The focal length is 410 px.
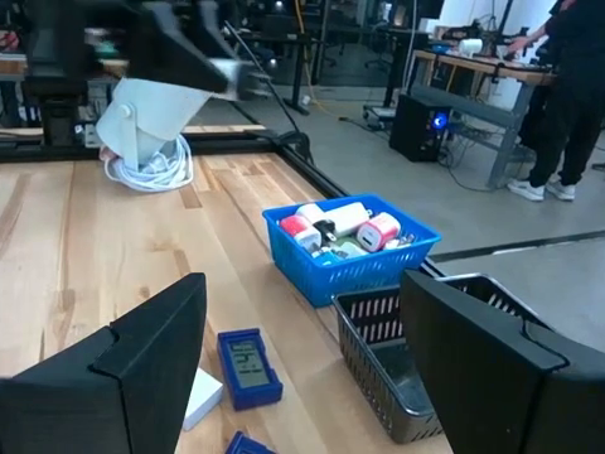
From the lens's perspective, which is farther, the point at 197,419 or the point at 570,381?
the point at 197,419

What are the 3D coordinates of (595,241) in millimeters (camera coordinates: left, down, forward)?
(-1772, 88, 2605)

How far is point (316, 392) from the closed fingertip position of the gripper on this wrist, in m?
0.222

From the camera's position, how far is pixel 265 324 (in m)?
0.363

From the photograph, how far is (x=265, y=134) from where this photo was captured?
0.836 metres

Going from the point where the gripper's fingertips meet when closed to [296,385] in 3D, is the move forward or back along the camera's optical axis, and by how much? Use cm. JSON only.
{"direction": "forward", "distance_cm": 19.9}

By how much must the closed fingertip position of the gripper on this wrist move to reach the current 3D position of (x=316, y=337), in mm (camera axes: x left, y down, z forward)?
(-9, 77, 248)

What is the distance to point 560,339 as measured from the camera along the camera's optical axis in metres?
0.070

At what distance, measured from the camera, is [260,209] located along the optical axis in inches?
22.30

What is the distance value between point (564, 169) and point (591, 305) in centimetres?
137.7

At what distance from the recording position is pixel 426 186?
10.247ft

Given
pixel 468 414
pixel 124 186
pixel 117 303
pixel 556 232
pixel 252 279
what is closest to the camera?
pixel 468 414

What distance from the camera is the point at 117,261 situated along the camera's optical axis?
41.8 centimetres

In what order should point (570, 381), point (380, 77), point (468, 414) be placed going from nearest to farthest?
point (570, 381)
point (468, 414)
point (380, 77)

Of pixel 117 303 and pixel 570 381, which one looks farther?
pixel 117 303

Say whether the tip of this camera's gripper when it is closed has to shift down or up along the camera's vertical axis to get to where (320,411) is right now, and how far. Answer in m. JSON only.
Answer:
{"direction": "down", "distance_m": 0.112}

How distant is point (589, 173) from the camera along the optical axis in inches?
150.30

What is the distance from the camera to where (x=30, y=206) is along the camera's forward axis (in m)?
0.500

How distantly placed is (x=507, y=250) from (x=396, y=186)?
912 millimetres

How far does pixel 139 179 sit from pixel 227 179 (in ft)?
0.460

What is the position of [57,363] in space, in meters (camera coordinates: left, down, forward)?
(0.037, 0.021, 0.060)

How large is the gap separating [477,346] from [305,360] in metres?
0.273

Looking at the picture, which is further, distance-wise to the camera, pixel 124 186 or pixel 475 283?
pixel 124 186

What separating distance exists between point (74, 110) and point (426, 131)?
10.412 ft

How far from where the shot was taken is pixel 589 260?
93.69 inches

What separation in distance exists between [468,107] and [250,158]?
2.994m

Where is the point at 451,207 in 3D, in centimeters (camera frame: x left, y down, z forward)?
(-98.6, -13.0, 280.7)
